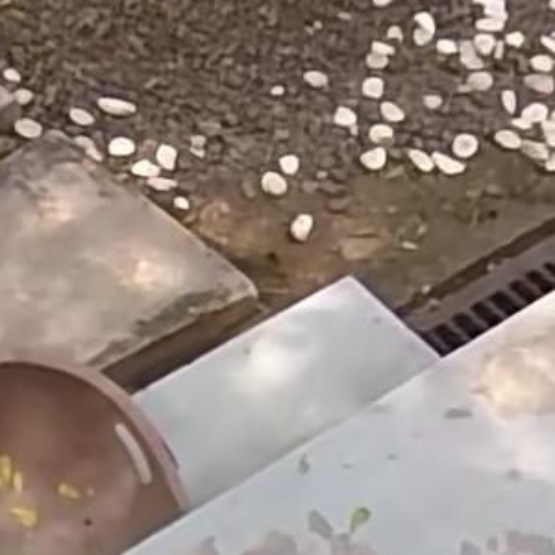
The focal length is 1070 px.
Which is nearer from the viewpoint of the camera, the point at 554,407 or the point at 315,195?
the point at 554,407

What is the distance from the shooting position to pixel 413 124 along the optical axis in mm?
1887

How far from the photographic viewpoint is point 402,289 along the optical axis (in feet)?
5.393

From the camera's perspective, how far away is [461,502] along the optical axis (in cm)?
119.4

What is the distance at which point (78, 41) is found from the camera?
2.019m

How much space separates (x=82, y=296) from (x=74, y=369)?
1.064 feet

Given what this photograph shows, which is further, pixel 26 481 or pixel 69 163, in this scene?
pixel 69 163

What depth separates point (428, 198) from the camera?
1.796 m

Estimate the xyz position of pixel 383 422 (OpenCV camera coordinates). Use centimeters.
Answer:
(12.0, 16.6, 124.8)

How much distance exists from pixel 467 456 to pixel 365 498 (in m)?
0.127

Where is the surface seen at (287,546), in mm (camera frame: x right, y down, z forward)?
(10, 289, 1166)

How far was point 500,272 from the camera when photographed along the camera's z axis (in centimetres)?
167.5

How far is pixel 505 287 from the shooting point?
65.47 inches

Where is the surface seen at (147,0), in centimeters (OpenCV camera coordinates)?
(-25.8, -54.8, 209.2)

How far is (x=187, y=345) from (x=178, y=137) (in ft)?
1.486

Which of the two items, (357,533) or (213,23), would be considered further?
(213,23)

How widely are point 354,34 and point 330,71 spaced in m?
0.095

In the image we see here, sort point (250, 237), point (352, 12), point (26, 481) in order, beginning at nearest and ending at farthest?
1. point (26, 481)
2. point (250, 237)
3. point (352, 12)

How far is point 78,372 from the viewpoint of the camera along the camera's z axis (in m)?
1.320

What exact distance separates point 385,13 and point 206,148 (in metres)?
0.428

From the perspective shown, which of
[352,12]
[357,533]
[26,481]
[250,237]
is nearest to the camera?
[357,533]

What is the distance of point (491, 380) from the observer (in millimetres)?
1280

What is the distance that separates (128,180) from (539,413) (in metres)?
0.844
